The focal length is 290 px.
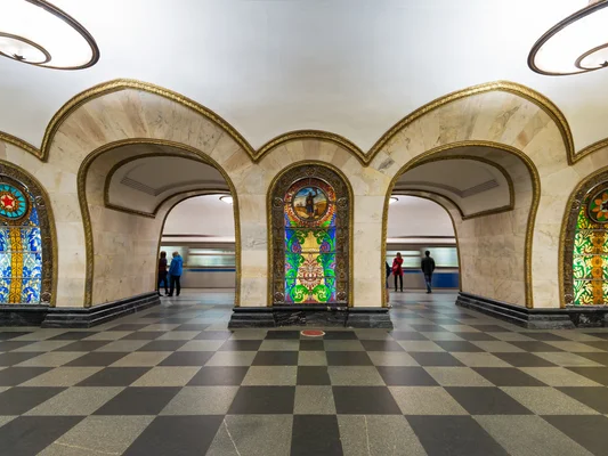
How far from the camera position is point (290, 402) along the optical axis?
2376mm

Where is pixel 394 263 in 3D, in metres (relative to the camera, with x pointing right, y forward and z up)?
(3.13, 9.95, -1.25)

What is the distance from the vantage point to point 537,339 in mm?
4178

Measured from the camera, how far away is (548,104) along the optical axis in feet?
13.8

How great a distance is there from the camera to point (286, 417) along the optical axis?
2.16m

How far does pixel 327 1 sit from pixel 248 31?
0.93 m

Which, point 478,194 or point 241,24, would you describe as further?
point 478,194

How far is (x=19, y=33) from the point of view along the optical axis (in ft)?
9.50

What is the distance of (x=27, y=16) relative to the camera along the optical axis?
2716 millimetres

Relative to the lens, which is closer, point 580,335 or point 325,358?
point 325,358

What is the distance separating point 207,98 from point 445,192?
585 centimetres

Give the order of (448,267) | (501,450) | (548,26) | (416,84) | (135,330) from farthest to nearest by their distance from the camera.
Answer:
(448,267)
(135,330)
(416,84)
(548,26)
(501,450)

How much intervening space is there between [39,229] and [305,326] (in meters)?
4.85

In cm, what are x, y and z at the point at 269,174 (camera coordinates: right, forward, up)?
(-58, 499, 91)

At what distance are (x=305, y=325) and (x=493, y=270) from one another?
406 cm

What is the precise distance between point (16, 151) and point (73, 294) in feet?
8.14

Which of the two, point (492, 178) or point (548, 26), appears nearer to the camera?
point (548, 26)

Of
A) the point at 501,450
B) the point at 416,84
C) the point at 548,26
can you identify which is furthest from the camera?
the point at 416,84

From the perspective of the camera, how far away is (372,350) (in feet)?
12.1

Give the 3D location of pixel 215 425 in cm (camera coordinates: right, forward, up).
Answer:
(-63, 206, -140)

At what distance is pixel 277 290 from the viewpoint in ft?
16.8

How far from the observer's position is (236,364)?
324 centimetres

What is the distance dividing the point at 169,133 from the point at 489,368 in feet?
17.7
